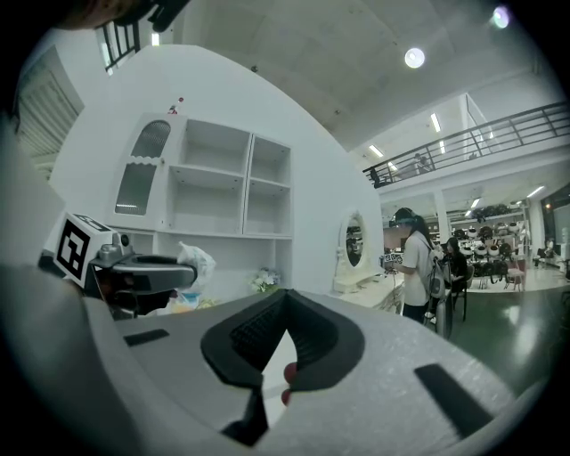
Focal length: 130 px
| deeper object, the surface at (282, 156) vs the surface at (363, 209) | The surface at (363, 209) |
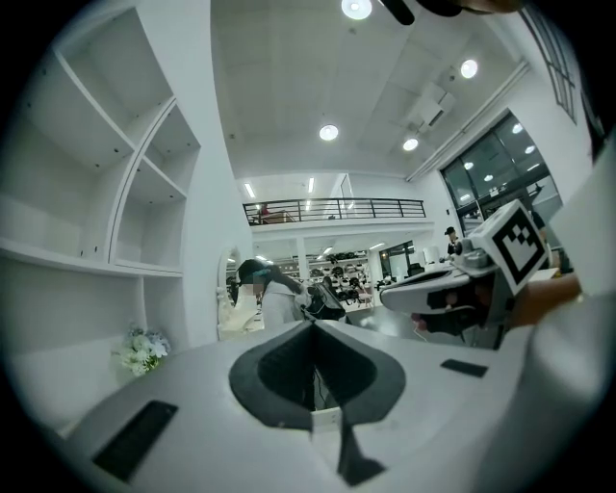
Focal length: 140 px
| deeper object, the surface at (225, 199) vs the surface at (227, 133) | The surface at (227, 133) |
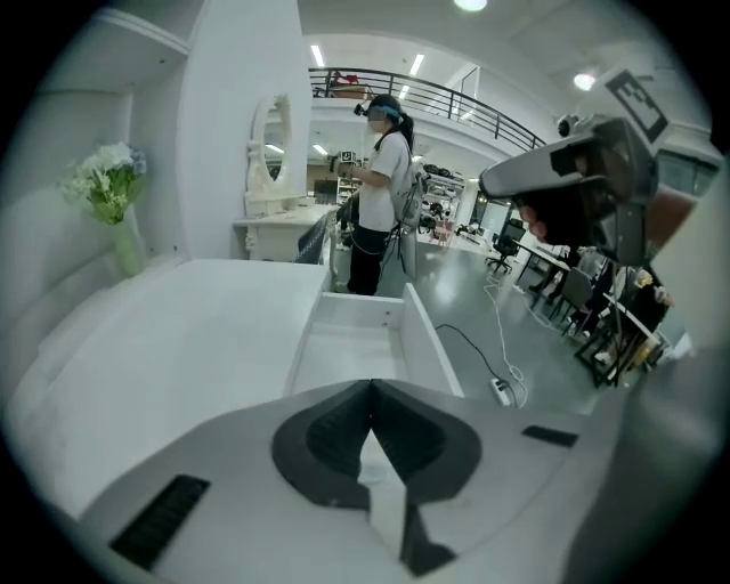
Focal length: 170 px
| deeper object, the surface at (493, 293) vs the surface at (453, 266) | The surface at (453, 266) |
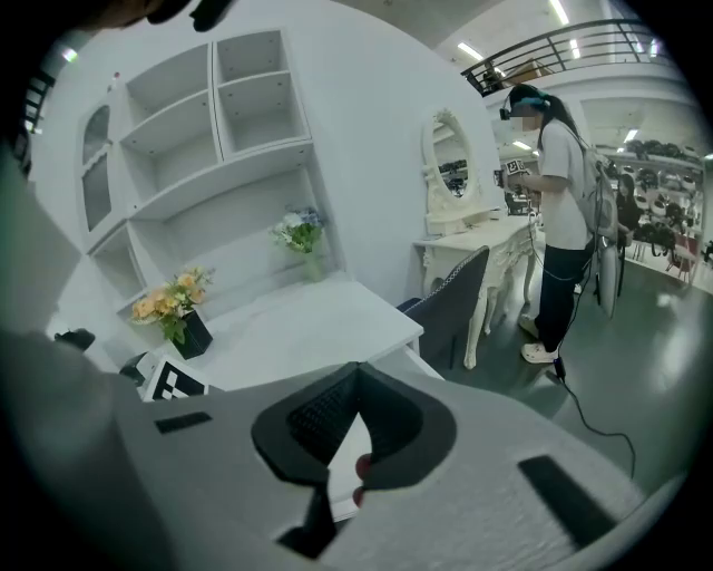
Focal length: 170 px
| deeper object, the surface at (425, 336) vs the surface at (461, 243) | The surface at (461, 243) |
